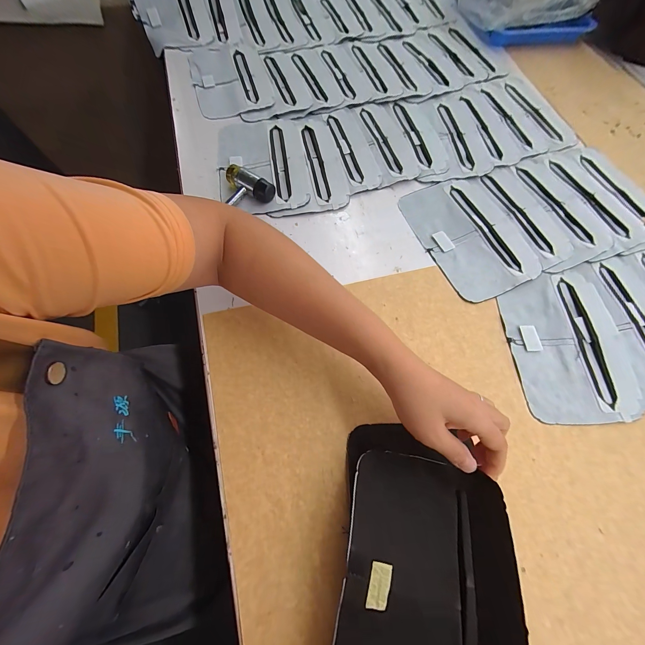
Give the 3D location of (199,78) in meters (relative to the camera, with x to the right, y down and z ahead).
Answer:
(-0.216, -0.428, 0.489)

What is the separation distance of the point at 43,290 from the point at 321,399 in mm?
240

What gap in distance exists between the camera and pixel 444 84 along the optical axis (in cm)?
50.8

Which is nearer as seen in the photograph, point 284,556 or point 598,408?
point 284,556

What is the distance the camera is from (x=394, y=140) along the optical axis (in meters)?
0.460

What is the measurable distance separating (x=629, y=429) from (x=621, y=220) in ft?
0.982

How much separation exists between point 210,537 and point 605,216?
0.738 m

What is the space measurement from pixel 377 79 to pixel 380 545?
2.278 feet

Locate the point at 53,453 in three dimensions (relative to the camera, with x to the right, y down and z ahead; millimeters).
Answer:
(-160, 78, 166)

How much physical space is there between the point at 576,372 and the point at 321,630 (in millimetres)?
368

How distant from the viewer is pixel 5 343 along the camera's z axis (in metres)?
0.161

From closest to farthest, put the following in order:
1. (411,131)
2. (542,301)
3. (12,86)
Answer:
1. (542,301)
2. (411,131)
3. (12,86)

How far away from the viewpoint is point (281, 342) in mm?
329

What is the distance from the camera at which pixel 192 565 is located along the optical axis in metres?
0.390

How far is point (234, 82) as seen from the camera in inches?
19.06

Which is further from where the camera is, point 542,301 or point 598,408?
point 542,301

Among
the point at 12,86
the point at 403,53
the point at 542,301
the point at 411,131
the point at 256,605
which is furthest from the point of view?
the point at 12,86

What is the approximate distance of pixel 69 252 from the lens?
162 mm

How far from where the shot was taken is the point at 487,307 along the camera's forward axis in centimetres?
35.7

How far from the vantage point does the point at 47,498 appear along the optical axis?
0.163 meters

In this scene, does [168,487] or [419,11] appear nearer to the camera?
[168,487]

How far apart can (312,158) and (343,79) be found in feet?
0.692

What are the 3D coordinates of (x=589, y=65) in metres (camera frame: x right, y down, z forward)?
(0.509, -0.489, 0.531)
